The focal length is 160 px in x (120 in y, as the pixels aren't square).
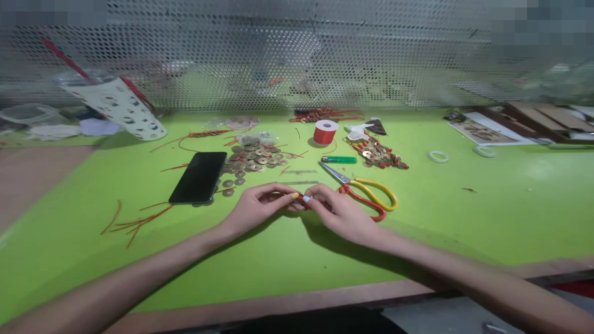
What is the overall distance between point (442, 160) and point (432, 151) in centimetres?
4.0

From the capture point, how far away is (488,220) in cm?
30.8

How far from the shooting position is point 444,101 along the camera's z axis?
0.633 meters

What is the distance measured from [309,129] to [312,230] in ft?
1.190

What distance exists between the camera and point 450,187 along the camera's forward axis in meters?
0.354

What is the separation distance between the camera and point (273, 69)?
63.9 cm

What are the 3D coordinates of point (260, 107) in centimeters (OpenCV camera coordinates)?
(-19.1, -41.0, 79.7)

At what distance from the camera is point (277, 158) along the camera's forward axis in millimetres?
391

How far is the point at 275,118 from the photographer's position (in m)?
0.513

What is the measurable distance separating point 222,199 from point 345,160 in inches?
11.66

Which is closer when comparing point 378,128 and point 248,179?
point 248,179

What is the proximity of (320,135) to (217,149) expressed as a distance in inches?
10.78

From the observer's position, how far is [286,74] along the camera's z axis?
0.659m

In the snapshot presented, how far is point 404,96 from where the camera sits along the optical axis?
25.36 inches

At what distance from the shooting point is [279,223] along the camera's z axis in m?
0.288

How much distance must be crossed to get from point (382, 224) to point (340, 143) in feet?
0.901

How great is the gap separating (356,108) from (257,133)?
416 mm

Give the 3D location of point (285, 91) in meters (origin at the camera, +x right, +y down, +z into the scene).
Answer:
(-0.057, -0.473, 0.722)

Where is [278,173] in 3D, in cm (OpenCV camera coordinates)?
(-4.2, 1.9, 35.9)
